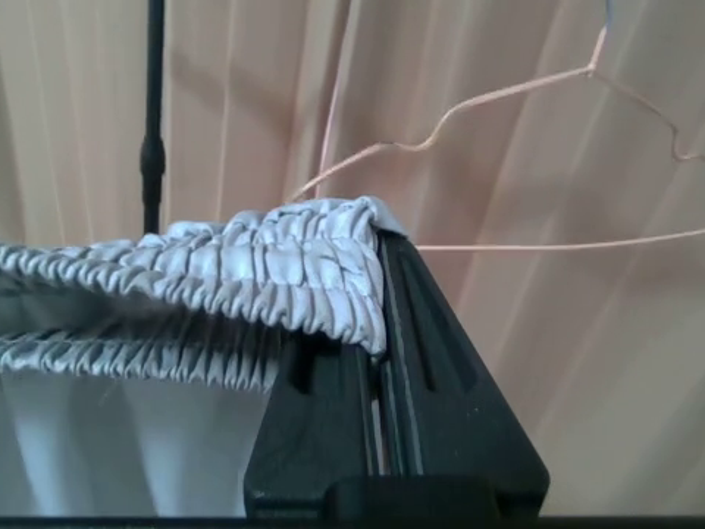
What's the range from the camera to the spot at pixel (272, 66)? about 30.0 inches
Which is further into the scene, the spot at pixel (696, 362) or the spot at pixel (652, 80)? the spot at pixel (696, 362)
Does the gap between the lens and the spot at pixel (81, 65) exceed 20 inches? Yes or no? yes
The spot at pixel (652, 80) to the spot at pixel (567, 116), how far? about 3.8 inches
From where this photo was taken, how far away is the spot at pixel (458, 43)? about 25.4 inches
